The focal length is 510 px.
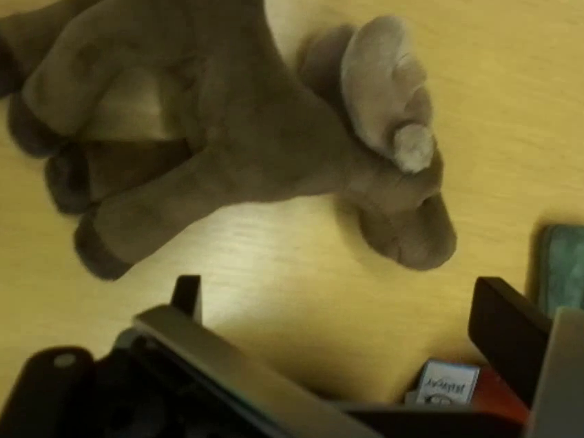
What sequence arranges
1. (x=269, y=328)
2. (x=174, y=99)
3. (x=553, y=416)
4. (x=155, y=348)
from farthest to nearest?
(x=269, y=328) → (x=174, y=99) → (x=155, y=348) → (x=553, y=416)

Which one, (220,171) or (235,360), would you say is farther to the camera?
(220,171)

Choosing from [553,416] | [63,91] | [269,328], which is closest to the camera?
[553,416]

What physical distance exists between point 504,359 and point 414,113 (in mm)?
106

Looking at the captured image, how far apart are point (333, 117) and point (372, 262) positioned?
10.2cm

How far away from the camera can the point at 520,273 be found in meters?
0.318

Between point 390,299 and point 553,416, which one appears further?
point 390,299

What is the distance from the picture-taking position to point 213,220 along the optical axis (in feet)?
0.829

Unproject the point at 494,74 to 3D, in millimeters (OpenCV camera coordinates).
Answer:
(107, -77, 281)

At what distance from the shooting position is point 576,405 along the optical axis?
9.2 centimetres

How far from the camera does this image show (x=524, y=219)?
1.013ft

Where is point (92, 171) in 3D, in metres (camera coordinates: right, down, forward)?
(-0.090, -0.022, 0.221)

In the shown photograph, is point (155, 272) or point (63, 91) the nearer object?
point (63, 91)

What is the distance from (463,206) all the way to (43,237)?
22.3 cm

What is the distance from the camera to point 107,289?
0.243 metres

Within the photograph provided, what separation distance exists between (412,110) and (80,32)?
0.437 ft

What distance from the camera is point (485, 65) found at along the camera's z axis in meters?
0.280

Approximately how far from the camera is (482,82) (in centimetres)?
28.1

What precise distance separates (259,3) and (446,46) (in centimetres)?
11.6

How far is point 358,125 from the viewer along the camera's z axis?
0.215 metres

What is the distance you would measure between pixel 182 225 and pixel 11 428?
148 mm

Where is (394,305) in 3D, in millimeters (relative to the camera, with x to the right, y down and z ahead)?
(58, 50, 297)

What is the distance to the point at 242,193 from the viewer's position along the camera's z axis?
0.706 ft
